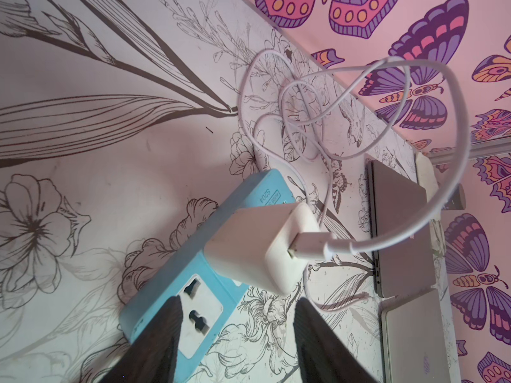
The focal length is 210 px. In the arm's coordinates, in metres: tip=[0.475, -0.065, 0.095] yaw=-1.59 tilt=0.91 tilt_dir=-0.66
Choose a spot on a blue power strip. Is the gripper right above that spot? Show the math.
Blue power strip: pixel (263, 189)
Going straight down, the gripper lands at: (190, 289)
Offset right in the picture ≈ 0.061 m
Offset up in the picture ≈ 0.067 m
Picture right, in the arm's axes = (cos(yaw), sin(yaw)) = (cos(-1.59), sin(-1.59)) = (-0.019, -1.000)
Picture up, in the arm's axes = (-sin(yaw), cos(yaw)) = (1.000, -0.019)
Move = offset right × picture right + offset up × picture up = 0.061 × (-0.019, -1.000) + 0.067 × (1.000, -0.019) = (0.066, -0.062) m
Target = tip + move = (0.475, -0.065) + (0.066, -0.062) = (0.541, -0.127) m
Length of the move = √(0.066² + (-0.062)²) = 0.091 m
Lined up (within 0.02 m)? 0.091 ≥ 0.02, so no
